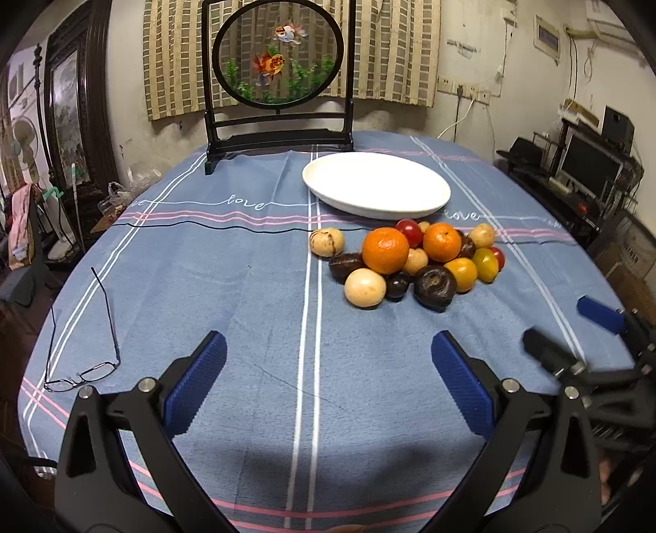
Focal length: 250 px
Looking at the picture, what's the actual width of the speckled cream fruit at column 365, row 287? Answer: 4.0 cm.
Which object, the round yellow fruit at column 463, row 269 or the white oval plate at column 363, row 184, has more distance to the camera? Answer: The white oval plate.
